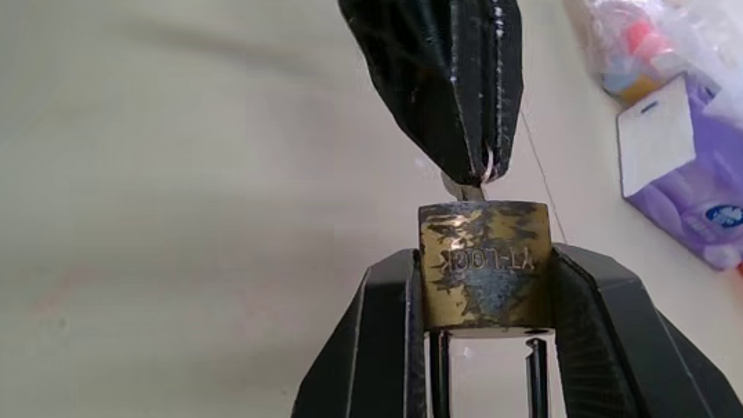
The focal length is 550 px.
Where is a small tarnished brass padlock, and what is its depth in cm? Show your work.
Pixel: (488, 266)
Opposite edges: (422, 266), (548, 265)
Size in the image = √((548 − 422)² + (266 − 265)²) = 126 px
True size ≈ 2.2 cm
Depth = focal length × true size / size in the image = 550 × 2.2 / 126 = 9.6 cm
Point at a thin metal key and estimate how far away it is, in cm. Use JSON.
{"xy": [456, 188], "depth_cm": 10.4}
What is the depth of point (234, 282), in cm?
18.6
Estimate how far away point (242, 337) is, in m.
0.179
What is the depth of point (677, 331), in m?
0.069
